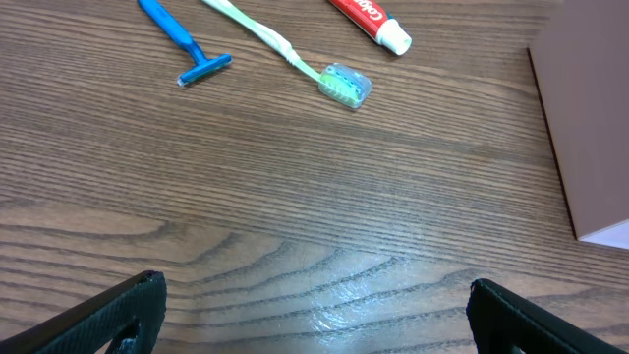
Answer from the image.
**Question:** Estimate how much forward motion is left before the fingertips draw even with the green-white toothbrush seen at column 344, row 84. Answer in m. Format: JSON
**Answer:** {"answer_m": 0.165}

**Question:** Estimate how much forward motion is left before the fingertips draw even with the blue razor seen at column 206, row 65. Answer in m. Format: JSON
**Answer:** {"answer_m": 0.170}

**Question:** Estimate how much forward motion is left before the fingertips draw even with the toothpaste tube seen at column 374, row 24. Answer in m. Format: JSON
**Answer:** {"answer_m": 0.218}

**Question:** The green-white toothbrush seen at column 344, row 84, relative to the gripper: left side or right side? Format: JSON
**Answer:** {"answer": "right"}

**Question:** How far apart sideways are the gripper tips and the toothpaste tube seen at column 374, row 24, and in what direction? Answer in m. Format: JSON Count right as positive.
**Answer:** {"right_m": 0.049}

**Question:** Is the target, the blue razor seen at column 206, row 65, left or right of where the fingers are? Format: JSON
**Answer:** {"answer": "left"}

